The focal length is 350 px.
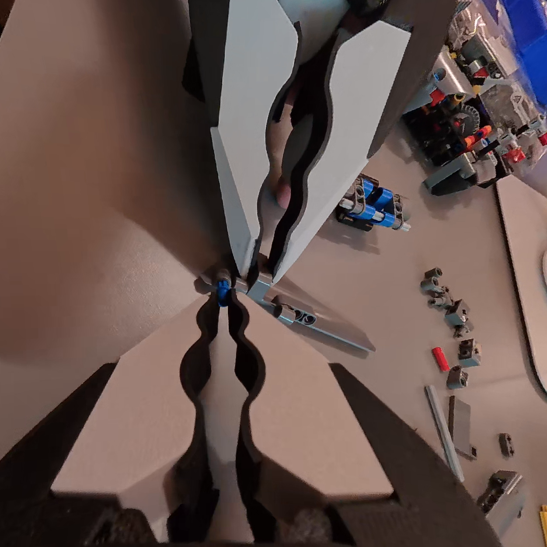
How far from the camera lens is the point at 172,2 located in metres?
0.22

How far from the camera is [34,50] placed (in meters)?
0.16

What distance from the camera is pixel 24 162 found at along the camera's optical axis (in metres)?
0.14

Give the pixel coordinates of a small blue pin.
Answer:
[222, 290]

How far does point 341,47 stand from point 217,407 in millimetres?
141

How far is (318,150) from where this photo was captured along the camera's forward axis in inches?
5.90

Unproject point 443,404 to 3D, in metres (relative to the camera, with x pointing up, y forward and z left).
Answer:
(-0.083, 0.224, -0.103)

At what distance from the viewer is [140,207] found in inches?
6.19

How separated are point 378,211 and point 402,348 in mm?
82

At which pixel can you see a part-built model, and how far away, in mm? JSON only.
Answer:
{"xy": [476, 137], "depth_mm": 342}

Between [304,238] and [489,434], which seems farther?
[489,434]

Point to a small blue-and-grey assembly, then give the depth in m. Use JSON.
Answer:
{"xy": [372, 204], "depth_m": 0.233}

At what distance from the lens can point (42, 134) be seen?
0.473ft

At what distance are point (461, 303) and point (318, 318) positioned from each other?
0.13 m

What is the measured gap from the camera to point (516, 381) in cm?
28.1

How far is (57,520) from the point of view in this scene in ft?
0.16

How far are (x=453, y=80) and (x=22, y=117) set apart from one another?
26.9 centimetres

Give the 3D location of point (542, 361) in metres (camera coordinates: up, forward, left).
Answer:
(-0.076, 0.308, -0.212)
